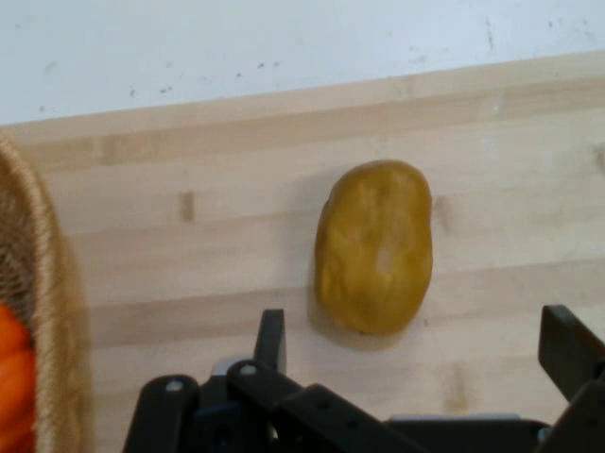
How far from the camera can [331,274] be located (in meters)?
0.276

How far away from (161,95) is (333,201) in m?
0.191

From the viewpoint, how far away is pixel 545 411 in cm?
28.4

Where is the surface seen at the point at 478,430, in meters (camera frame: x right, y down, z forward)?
(0.032, 0.038, 0.106)

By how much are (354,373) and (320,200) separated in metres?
0.105

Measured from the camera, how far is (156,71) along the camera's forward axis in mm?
430

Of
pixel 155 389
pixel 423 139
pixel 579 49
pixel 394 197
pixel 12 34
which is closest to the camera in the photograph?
pixel 155 389

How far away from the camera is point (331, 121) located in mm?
372

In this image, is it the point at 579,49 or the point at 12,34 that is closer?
the point at 579,49

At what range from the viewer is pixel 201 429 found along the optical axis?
0.118 metres

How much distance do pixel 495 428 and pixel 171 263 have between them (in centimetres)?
26.1

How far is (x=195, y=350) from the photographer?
31.6 cm

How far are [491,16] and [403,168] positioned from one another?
19.4 cm

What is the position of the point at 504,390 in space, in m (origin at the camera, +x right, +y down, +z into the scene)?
(0.101, 0.083, 0.290)

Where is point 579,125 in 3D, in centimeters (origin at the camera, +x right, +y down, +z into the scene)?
(16.7, -6.1, 35.0)

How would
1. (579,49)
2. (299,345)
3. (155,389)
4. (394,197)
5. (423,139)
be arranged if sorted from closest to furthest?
(155,389)
(394,197)
(299,345)
(423,139)
(579,49)

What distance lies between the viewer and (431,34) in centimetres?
41.5

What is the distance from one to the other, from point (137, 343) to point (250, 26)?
0.829 ft

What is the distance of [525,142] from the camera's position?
349 mm

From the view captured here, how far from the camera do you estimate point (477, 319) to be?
30.6cm

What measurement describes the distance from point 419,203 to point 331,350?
0.092 m

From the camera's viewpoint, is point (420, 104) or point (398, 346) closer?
point (398, 346)
